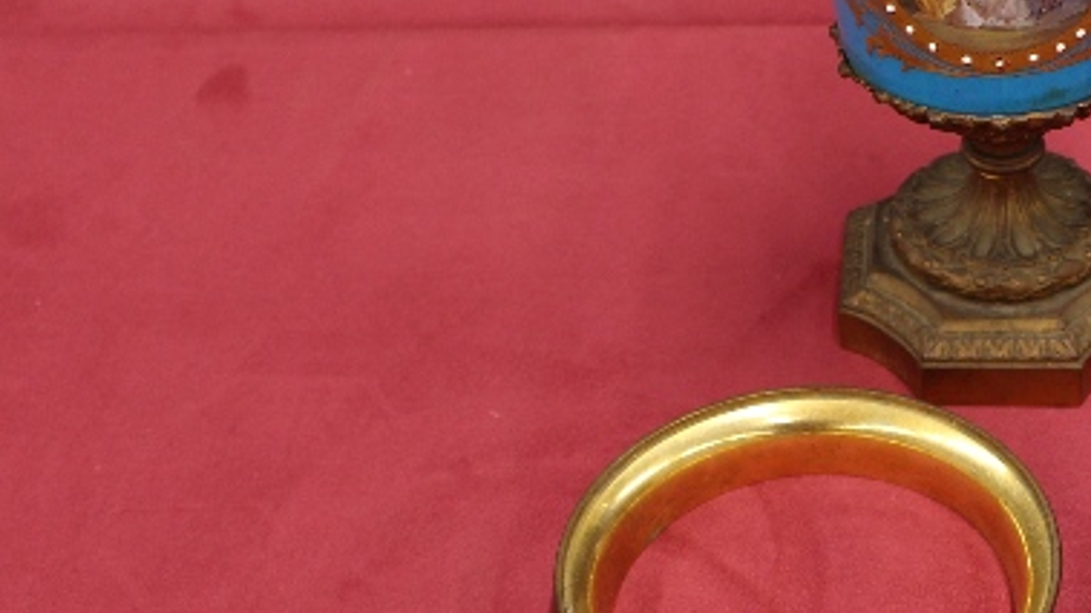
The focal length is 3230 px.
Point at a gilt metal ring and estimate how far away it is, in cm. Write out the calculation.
Location: (807, 453)
Opposite edges: (554, 568), (1055, 528)
Size in the image = sqrt((1055 - 554)^2 + (568 - 528)^2) = 503 px
True size ≈ 12.6 cm
Depth = focal length * true size / size in the image = 3230 * 12.6 / 503 = 80.9 cm
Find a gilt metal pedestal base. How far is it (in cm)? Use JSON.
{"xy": [1003, 329], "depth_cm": 85.7}
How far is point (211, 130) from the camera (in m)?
0.962
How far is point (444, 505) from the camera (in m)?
0.838
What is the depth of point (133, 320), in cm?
89.6
